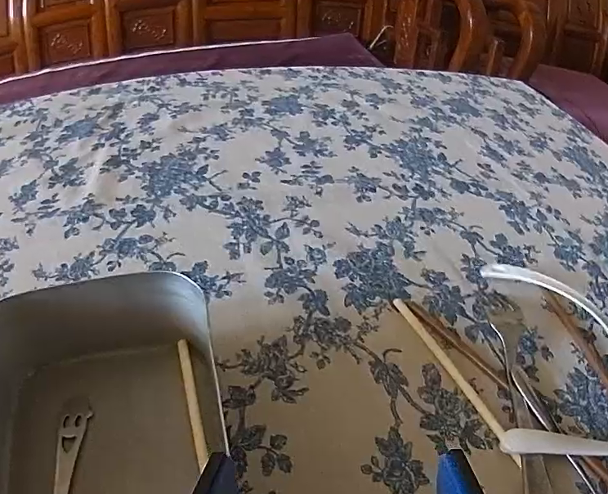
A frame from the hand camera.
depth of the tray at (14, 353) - 23cm.
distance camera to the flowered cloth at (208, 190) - 41cm.
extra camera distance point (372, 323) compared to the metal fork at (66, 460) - 9cm.
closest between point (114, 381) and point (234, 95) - Point (114, 381).
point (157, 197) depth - 40cm.
